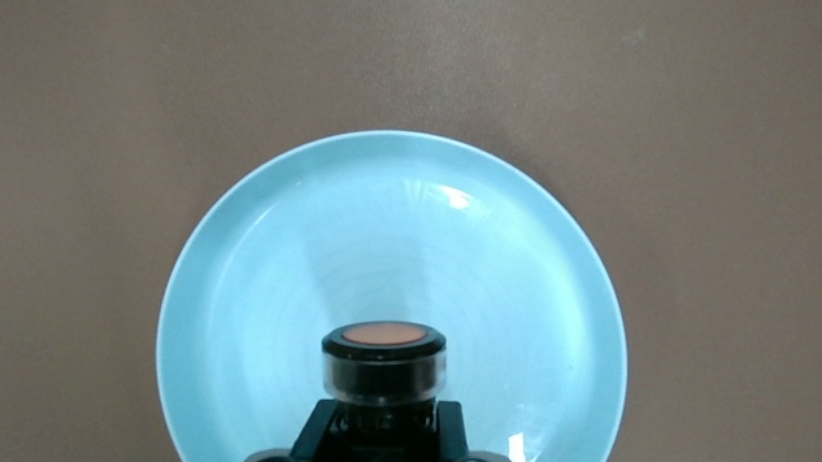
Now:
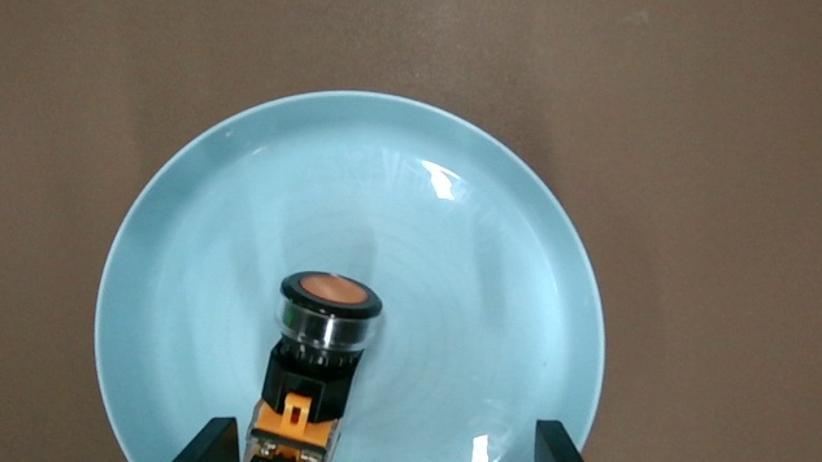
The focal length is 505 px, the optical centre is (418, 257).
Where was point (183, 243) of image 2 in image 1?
[228, 280]
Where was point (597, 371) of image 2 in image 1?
[621, 373]
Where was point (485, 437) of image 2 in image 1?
[519, 438]
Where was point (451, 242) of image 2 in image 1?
[474, 260]
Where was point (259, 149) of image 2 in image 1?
[291, 189]
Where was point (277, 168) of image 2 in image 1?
[308, 204]
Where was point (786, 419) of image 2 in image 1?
[809, 405]
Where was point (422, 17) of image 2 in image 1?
[432, 54]
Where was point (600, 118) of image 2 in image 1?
[606, 133]
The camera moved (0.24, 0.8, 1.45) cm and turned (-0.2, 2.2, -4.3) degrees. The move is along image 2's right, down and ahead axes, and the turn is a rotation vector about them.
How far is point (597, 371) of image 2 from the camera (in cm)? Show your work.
In image 1: (621, 373)
Lens distortion: small
Without the rotation = (621, 373) rotated by (0.2, -2.2, 4.3) degrees = (590, 383)
Shift in y = 383 - 371 = 12 px
Pixels from centre = 383 - 257 = 126 px
Depth = (focal length * move down - pixels from centre * move ahead) / shift = (505 * 0.8 - 126 * 1.45) / 12 = (404 - 182.7) / 12 = 221.3 / 12 = 18.4 cm
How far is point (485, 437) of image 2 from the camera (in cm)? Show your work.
In image 1: (519, 438)
Lens distortion: small
Without the rotation = (519, 438) rotated by (0.2, -2.2, 4.3) degrees = (485, 441)
Shift in y = 441 - 437 = 4 px, too small to triangulate
Estimated depth ~ 20.1 cm
